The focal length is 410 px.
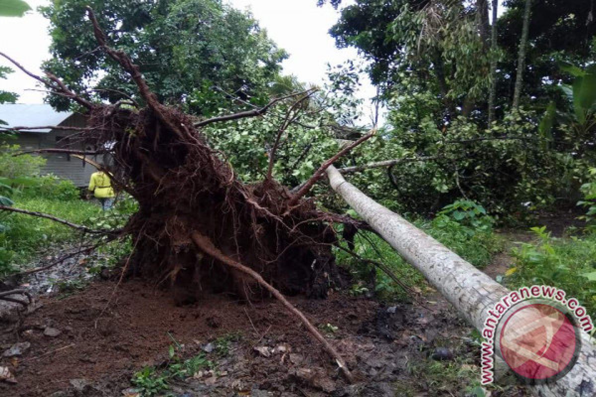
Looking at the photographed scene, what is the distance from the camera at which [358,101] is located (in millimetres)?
7465

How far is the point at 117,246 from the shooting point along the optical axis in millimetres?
3906

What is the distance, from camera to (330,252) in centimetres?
358

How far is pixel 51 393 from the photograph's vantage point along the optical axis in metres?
2.13

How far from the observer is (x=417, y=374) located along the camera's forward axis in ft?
7.97

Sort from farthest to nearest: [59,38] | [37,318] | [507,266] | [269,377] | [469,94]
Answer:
[59,38], [469,94], [507,266], [37,318], [269,377]

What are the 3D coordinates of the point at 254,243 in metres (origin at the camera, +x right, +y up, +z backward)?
(-0.35, -0.37, -3.32)

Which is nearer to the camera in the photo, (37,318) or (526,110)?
(37,318)

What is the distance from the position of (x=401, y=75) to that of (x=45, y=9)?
35.7 ft

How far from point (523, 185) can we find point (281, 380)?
5.85 meters

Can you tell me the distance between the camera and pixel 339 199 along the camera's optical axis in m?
5.61

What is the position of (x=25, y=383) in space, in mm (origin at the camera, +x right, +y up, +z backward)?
(-1467, -997, -2217)

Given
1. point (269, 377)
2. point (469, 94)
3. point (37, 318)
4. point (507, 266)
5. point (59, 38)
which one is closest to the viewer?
point (269, 377)

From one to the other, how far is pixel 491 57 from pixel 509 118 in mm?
1914

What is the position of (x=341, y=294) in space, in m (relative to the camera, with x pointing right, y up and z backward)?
(0.38, -0.83, -3.59)

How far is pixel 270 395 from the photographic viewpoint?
2.22 meters

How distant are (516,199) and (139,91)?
6.39 metres

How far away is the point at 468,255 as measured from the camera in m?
4.88

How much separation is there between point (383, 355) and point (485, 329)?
1.16 meters

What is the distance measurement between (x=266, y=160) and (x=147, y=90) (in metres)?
3.03

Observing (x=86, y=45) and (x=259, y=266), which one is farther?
(x=86, y=45)

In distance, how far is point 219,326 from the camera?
2.98 meters

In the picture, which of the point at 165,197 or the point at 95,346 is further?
the point at 165,197
